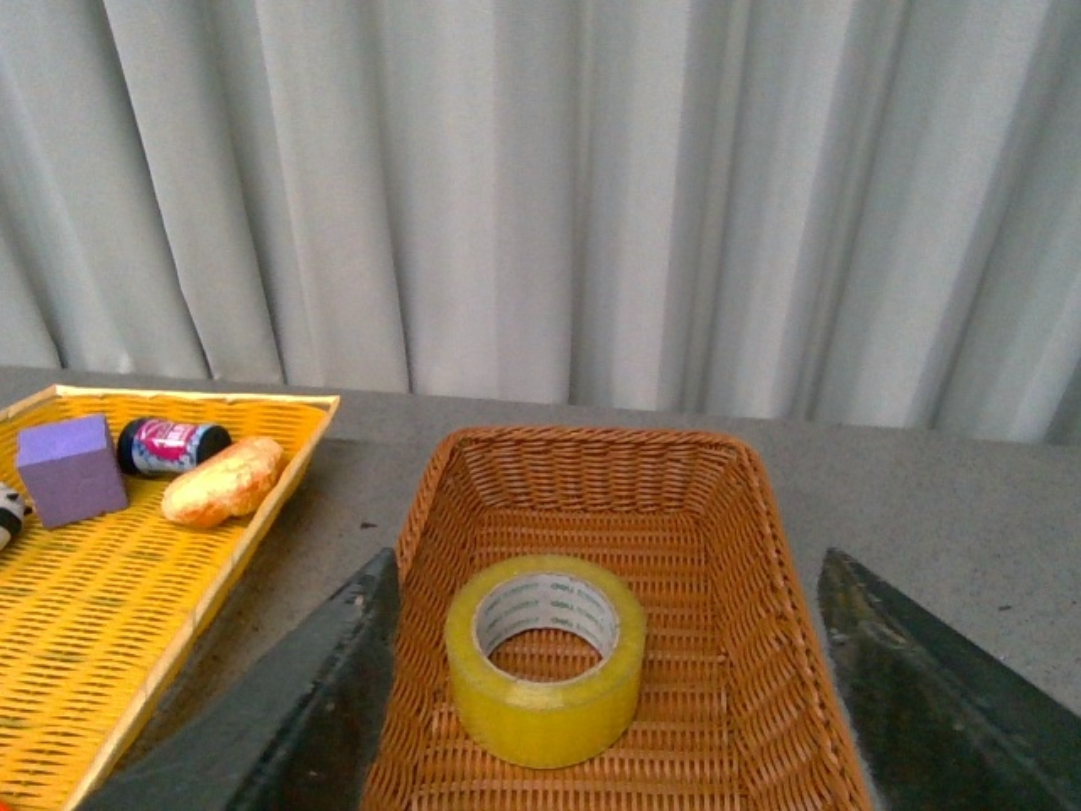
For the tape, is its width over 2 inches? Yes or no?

Yes

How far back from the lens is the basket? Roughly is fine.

Roughly 15 inches

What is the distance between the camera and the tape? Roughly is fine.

Roughly 13 inches

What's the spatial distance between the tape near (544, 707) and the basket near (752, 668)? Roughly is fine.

Roughly 5 inches

